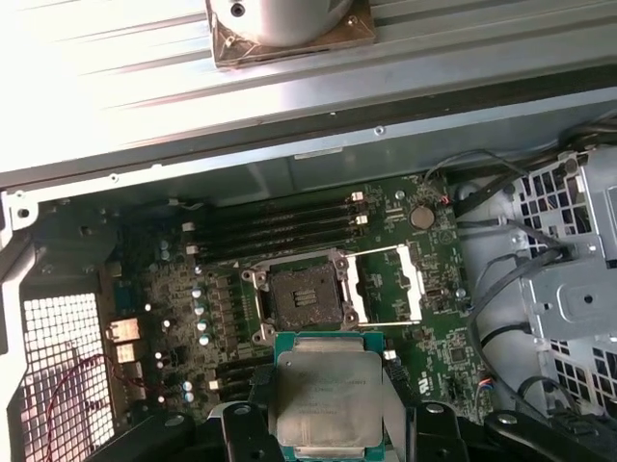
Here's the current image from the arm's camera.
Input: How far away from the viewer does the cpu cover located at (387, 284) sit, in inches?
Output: 13.2 in
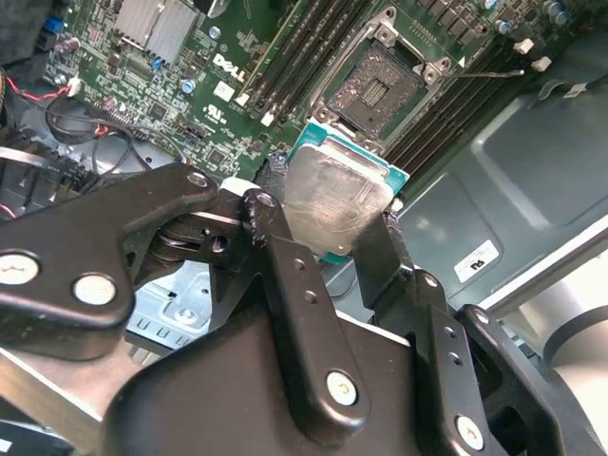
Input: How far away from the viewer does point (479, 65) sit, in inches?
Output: 10.9 in
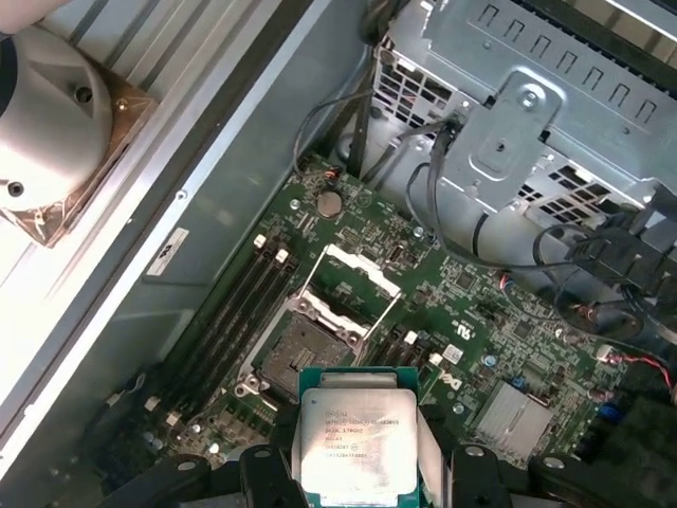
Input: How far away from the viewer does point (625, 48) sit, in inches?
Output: 10.1 in
